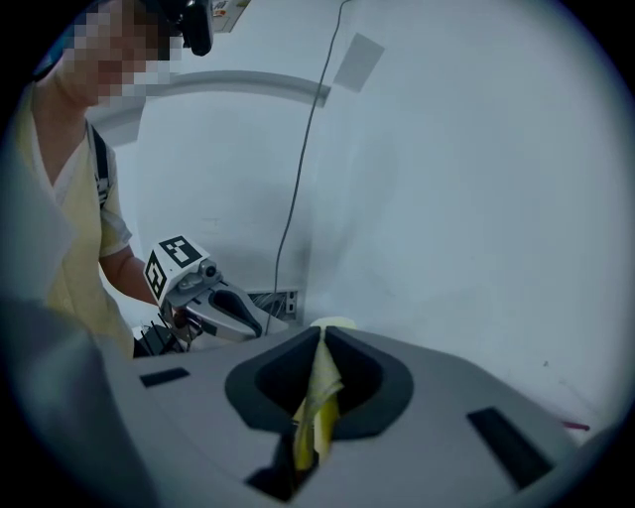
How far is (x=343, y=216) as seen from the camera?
0.50 metres

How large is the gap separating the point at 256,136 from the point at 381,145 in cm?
39.1

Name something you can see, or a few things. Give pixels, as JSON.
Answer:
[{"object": "cloth", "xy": [316, 402]}]

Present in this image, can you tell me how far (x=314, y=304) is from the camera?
0.64 m

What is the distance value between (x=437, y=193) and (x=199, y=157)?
650 mm

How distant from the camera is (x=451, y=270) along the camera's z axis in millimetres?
187

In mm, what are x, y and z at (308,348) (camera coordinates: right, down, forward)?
(-10, 64, 89)

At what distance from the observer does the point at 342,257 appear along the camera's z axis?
515 mm

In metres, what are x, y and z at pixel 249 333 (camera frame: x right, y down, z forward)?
(-0.093, 0.104, 0.166)

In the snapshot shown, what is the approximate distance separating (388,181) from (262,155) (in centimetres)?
40.2

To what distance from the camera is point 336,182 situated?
1.621 ft

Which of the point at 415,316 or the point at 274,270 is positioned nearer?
the point at 415,316

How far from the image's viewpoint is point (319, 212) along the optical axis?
0.53 m

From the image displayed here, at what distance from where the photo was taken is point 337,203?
516 millimetres

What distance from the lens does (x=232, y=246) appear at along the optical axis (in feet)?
1.65

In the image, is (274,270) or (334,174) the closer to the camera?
(334,174)

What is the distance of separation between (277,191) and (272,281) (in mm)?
355

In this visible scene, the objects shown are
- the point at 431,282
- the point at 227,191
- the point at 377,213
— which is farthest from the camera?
the point at 227,191
